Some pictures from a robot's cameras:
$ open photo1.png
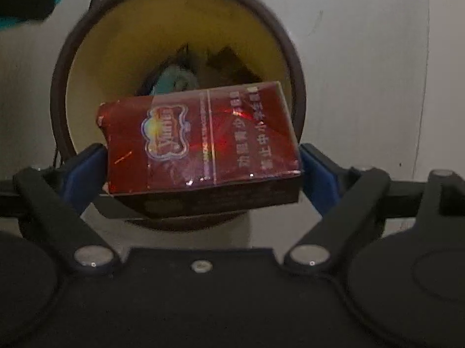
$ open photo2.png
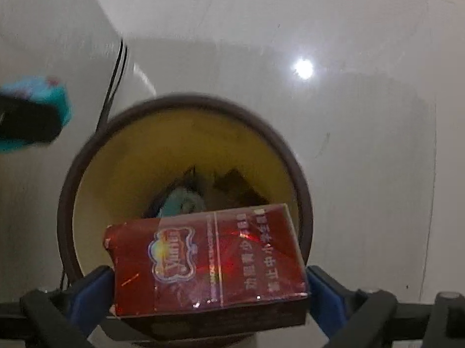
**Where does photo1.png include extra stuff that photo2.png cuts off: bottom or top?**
Bottom

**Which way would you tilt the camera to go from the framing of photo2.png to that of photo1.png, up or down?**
Down

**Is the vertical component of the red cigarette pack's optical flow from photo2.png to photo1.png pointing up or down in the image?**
Up

